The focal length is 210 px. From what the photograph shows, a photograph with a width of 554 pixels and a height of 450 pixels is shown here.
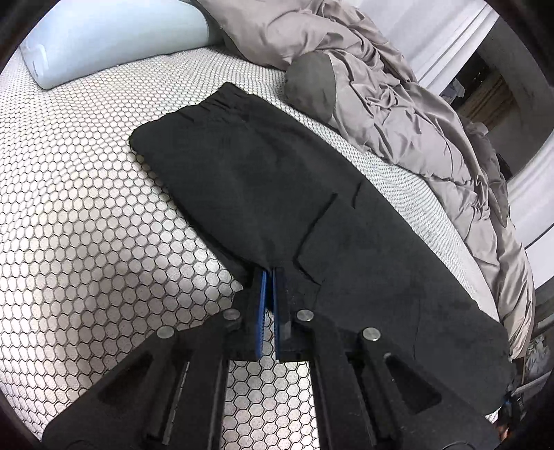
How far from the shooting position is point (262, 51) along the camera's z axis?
16.41 inches

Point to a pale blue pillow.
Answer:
[114,38]

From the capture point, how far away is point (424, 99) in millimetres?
516

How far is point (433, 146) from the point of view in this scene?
0.492 m

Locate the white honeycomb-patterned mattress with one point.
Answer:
[86, 242]

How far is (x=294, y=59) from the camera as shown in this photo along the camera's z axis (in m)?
0.435

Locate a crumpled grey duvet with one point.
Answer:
[398,104]

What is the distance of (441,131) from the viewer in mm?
505

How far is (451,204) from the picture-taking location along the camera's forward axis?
0.531 metres

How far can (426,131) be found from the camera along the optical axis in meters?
0.494

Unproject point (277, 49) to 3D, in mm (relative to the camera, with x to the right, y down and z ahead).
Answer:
(17, -451, 414)

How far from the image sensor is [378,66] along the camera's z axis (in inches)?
19.15
